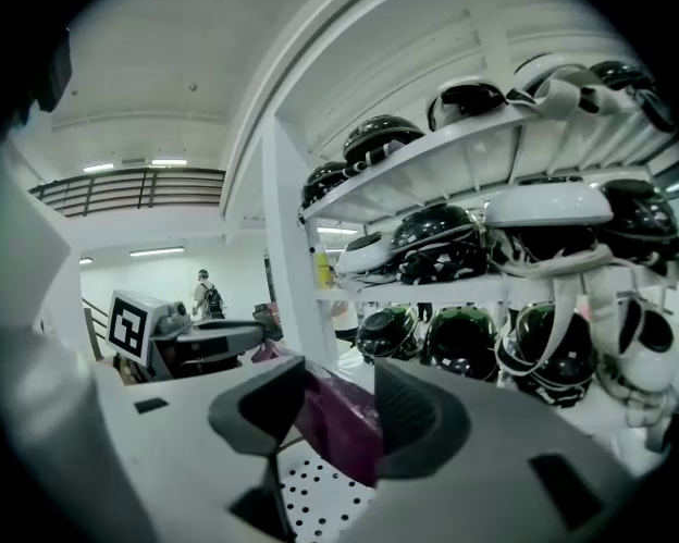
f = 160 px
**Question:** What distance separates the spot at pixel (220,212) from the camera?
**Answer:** 8.5 ft

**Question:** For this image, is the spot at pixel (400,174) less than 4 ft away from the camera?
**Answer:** Yep

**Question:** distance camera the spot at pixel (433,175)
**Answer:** 1.9 ft

